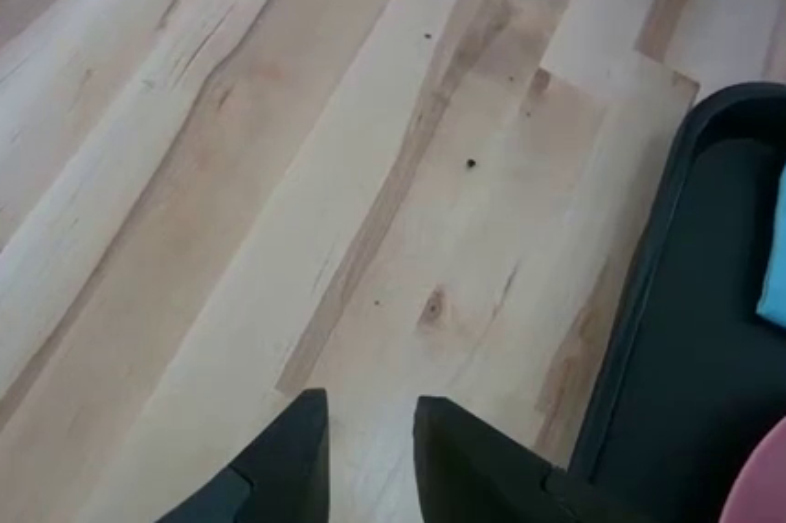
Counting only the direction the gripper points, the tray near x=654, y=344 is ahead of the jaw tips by 16.9 cm.
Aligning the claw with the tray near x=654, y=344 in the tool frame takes 15.2 cm to the right and 5.6 cm down.
